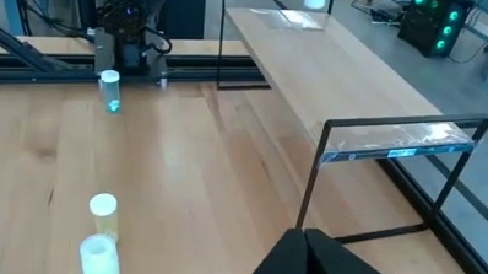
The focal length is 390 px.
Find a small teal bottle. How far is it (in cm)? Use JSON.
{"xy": [110, 76], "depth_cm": 60.8}
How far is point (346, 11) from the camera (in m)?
4.300
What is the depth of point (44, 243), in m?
0.431
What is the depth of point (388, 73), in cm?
56.2
